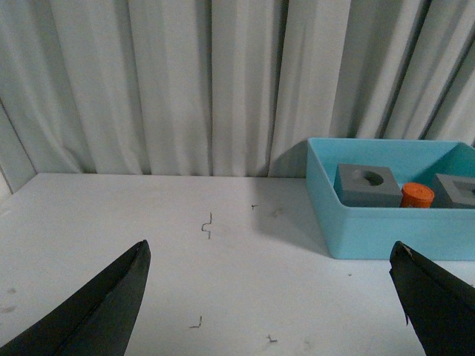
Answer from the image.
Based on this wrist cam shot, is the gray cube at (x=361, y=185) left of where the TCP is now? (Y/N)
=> N.
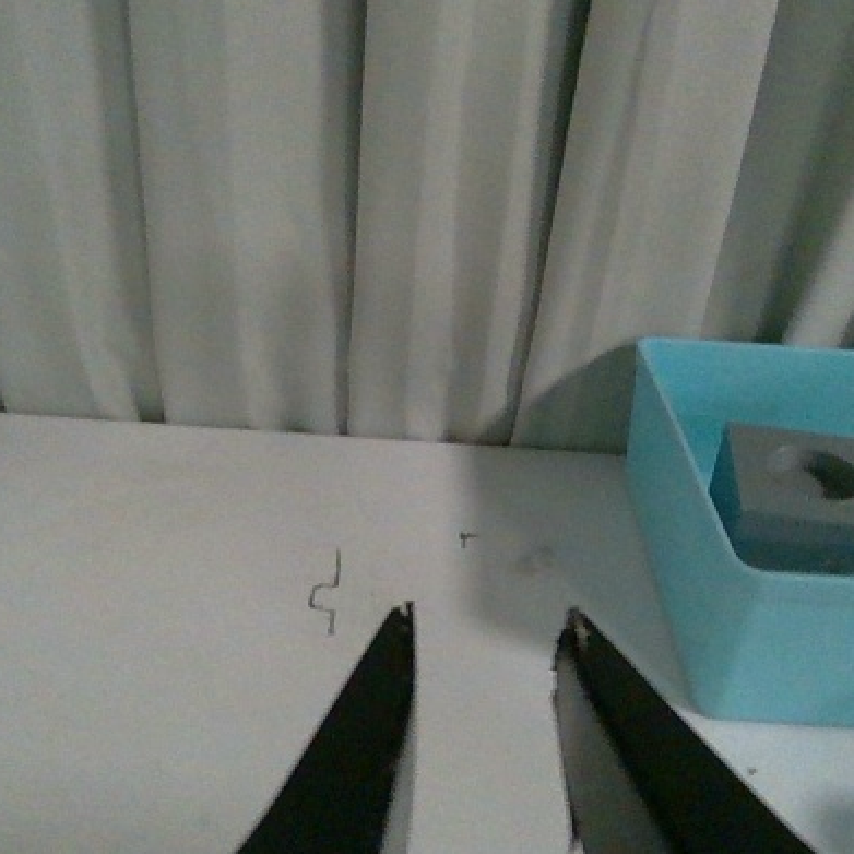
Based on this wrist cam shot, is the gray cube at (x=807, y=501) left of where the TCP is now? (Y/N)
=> N.
